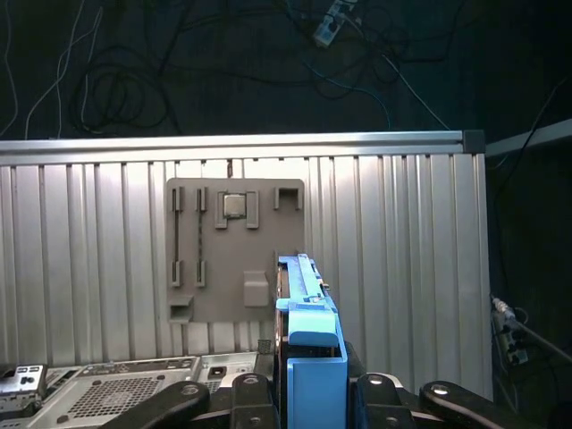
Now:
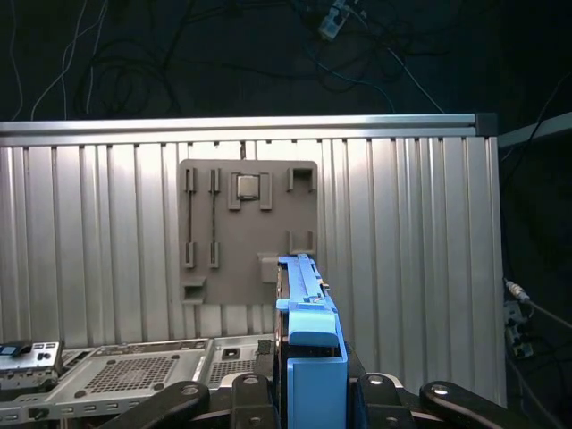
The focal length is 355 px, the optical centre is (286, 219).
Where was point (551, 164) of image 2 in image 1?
[546, 170]
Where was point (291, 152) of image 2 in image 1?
[278, 170]
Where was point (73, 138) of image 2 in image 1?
[61, 157]
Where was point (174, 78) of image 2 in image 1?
[169, 85]
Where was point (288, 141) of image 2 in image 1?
[275, 159]
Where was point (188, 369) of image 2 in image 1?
hidden
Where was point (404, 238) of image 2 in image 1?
[391, 255]
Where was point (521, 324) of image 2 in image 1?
[516, 331]
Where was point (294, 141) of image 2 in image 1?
[281, 159]
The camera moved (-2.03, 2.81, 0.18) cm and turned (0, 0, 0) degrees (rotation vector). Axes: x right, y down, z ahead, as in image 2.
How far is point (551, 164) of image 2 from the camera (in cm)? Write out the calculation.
In image 1: (546, 170)
Lens distortion: small
Corrected for the turn = (546, 170) rotated by (0, 0, 0) degrees = (546, 170)
Disparity in y = 170 - 164 = 6 px, too small to triangulate
Depth ~ 149.0 cm
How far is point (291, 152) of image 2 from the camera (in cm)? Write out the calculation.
In image 1: (278, 170)
Lens distortion: small
Corrected for the turn = (278, 170) rotated by (0, 0, 0) degrees = (278, 170)
Disparity in y = 170 - 152 = 18 px
Pixels from centre = 170 - 219 = -49 px
Depth = (focal length * move down - pixels from centre * move ahead) / disparity = (355 * 2.81 - (-49) * 0.18) / 18 = (997.55 - (-8.82)) / 18 = 1006.37 / 18 = 55.9 cm
